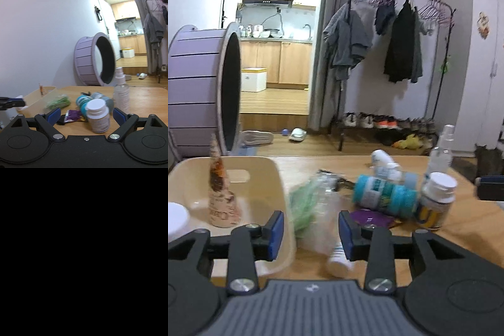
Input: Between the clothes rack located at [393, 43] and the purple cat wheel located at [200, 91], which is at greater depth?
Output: the clothes rack
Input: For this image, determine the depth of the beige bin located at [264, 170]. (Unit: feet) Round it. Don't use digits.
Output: one foot
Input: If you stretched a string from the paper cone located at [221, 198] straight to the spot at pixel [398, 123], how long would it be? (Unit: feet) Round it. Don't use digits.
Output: seven feet
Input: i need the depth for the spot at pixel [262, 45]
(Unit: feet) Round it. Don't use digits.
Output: ten feet
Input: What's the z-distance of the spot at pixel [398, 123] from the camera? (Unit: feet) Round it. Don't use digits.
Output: seven feet
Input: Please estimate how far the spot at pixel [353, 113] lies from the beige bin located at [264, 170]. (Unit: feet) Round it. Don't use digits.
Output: six feet
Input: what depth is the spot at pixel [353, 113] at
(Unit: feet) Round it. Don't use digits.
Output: six feet
